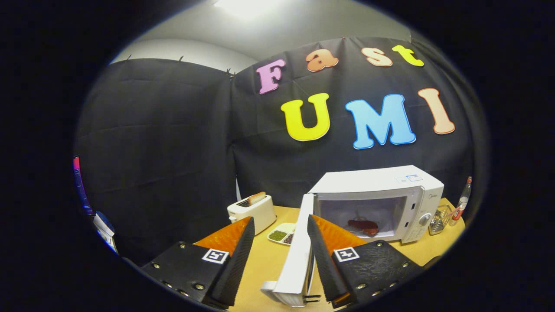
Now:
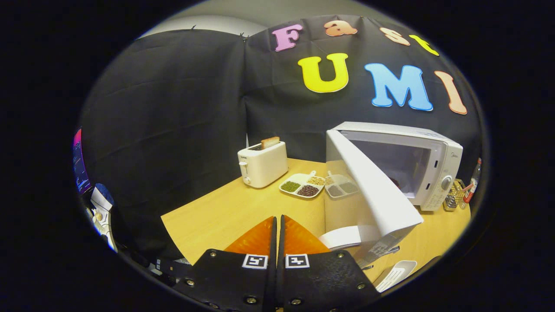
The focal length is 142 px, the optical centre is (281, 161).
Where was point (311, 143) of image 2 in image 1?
[297, 192]
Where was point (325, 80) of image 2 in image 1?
[307, 127]
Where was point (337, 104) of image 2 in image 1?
[320, 151]
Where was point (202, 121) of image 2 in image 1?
[192, 170]
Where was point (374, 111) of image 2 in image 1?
[356, 154]
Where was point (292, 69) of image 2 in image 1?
[276, 115]
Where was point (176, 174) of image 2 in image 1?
[171, 219]
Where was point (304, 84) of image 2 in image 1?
[287, 133]
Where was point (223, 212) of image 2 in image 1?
hidden
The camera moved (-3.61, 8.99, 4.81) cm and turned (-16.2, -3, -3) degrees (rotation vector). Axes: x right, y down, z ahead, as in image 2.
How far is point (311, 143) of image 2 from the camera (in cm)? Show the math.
Match in image 1: (297, 192)
Lens distortion: small
With the camera's turn undone = (297, 192) rotated by (16.2, 3, 3) degrees = (304, 152)
Disparity in y = 152 - 143 = 9 px, too small to triangulate
Depth ≈ 82.8 cm
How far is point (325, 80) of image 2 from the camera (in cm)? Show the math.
Match in image 1: (307, 127)
Lens distortion: too large to triangulate
Depth ≈ 66.1 cm
